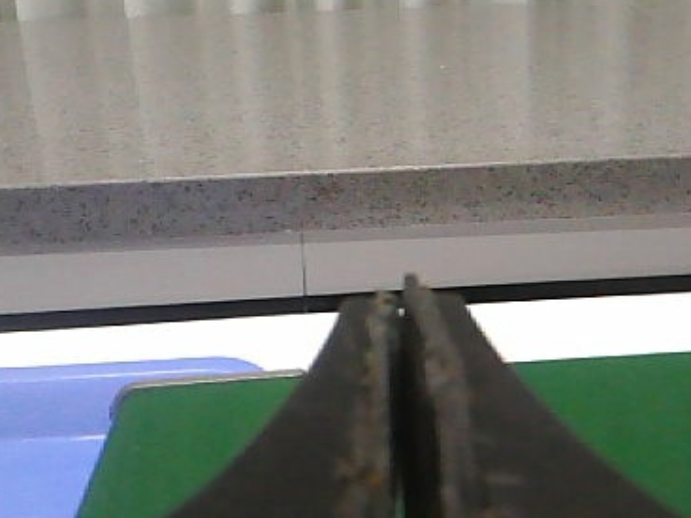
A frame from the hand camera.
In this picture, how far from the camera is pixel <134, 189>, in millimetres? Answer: ~570 mm
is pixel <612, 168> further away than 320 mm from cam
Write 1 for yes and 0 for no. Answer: 1
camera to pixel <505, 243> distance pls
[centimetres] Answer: ~59.4 cm
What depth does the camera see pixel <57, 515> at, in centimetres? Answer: ~43.6 cm
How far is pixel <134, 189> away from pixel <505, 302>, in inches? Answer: ~9.8 in
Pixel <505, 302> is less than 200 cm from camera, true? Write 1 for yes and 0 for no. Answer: 1
